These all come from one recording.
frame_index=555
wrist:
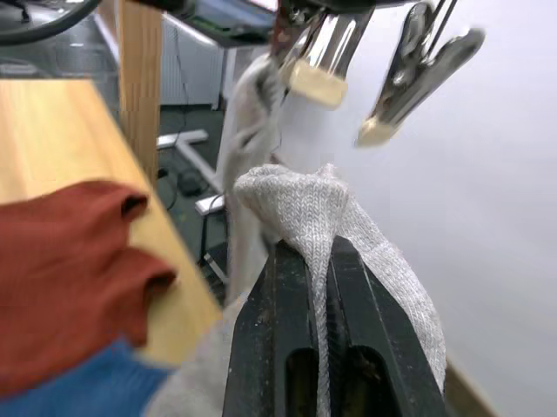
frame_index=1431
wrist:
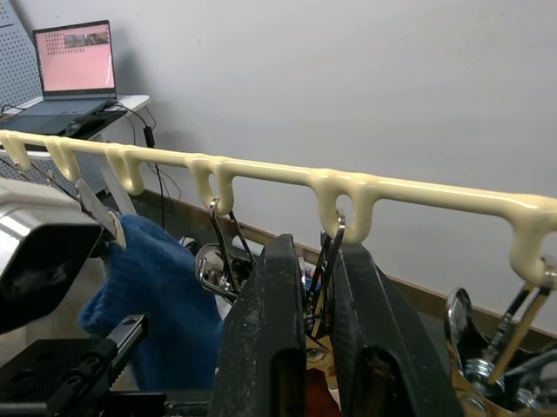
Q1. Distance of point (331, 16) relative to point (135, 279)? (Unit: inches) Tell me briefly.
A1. I'd say 28.9 in.

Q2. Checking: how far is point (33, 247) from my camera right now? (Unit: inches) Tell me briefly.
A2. It's roughly 4.4 in from the lens.

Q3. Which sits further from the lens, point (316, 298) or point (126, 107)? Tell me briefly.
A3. I'd go with point (126, 107).

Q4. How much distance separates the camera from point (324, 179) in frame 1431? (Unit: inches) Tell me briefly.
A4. Looks like 3.1 in.

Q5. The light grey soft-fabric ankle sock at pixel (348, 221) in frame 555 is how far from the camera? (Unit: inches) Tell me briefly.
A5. Close to 3.9 in.

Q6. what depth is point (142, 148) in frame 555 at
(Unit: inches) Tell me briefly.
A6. The camera is 19.9 in from point (142, 148) in frame 555.

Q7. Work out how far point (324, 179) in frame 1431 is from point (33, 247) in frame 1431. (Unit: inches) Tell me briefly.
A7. Around 4.0 in, point to point.

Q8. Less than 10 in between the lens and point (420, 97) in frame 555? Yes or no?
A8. Yes.

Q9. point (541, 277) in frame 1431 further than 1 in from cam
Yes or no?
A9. Yes.

